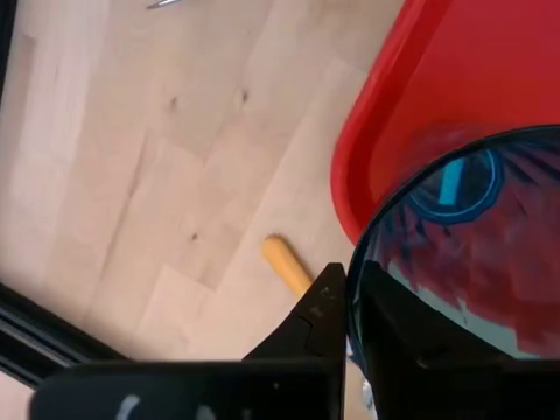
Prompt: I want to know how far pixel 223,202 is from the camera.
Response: ~26.0 cm.

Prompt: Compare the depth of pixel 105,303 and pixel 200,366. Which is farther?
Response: Pixel 105,303.

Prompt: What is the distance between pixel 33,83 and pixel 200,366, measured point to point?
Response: ~29.7 cm.

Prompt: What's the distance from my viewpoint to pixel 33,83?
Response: ~26.9 cm.

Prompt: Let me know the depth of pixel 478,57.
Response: ~18.7 cm.

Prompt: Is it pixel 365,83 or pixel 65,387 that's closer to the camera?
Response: Pixel 65,387.

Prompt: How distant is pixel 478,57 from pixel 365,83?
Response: ~6.0 cm.

